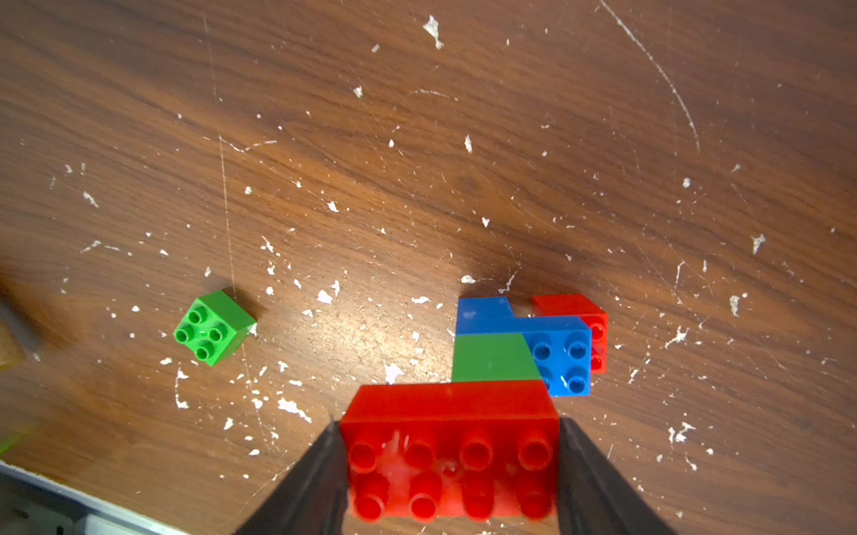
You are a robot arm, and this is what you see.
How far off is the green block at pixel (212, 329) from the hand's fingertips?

Roughly 6.8 in.

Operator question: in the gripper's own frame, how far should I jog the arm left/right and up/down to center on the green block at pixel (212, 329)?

Left: 5.8 in, then down: 1.1 in.

